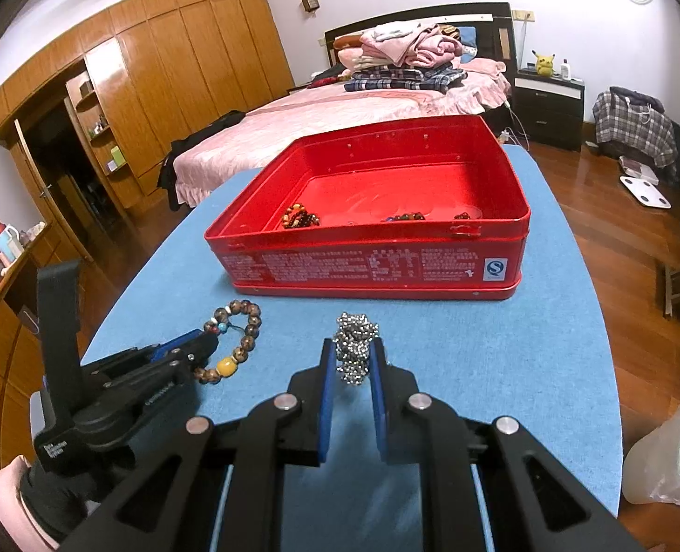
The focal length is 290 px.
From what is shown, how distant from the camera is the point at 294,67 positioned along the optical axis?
291.5 centimetres

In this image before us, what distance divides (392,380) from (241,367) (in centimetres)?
15.3

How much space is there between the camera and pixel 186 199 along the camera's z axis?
5.134ft

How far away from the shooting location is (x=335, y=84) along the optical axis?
1.871 m

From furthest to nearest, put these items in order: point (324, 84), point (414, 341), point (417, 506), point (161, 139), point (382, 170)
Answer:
point (161, 139) > point (324, 84) > point (382, 170) > point (414, 341) > point (417, 506)

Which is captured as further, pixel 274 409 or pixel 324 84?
pixel 324 84

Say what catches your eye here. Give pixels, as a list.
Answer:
- bunched silver chain (355, 346)

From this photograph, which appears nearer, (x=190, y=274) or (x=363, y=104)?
(x=190, y=274)

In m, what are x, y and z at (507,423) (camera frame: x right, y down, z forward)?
(0.044, 0.039, 0.059)

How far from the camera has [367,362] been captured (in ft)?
0.387

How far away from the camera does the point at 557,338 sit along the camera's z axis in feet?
0.484

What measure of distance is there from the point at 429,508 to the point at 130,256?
262.5 cm

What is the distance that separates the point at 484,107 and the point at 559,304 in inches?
64.55

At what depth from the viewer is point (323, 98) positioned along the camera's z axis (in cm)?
134.9

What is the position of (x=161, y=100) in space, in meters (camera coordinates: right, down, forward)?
(-1.932, -1.873, 2.192)

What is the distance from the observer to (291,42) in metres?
2.629

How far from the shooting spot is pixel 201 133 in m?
1.543

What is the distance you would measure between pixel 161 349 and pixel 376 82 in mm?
1477
